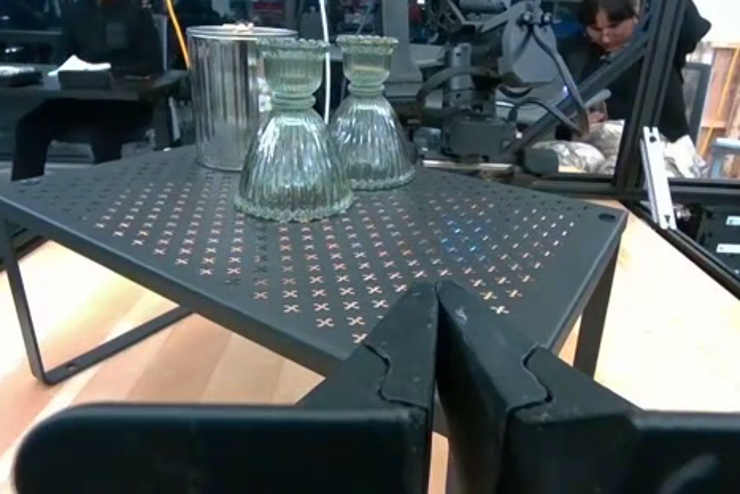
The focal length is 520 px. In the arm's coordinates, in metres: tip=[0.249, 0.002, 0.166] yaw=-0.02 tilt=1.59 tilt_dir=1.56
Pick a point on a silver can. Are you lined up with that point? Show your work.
Silver can: at (234, 94)
Where the gripper would land, going straight down: below the picture
Error right in the picture ≈ -0.112 m
Error up in the picture ≈ 0.251 m
Picture right, in the arm's axes = (cos(yaw), sin(yaw)) = (cos(-0.02), sin(-0.02)) = (1.000, -0.020)
Picture up, in the arm's axes = (-sin(yaw), cos(yaw)) = (0.020, 1.000)
Move = error right · picture right + error up · picture up = -0.112 · (1.000, -0.020) + 0.251 · (0.020, 1.000) = (-0.107, 0.253) m
Target = tip + move = (0.249, 0.002) + (-0.107, 0.253) = (0.142, 0.255) m
Length of the move = √((-0.107)² + 0.253²) = 0.275 m
Lined up (within 0.02 m)? 0.275 ≥ 0.02, so no
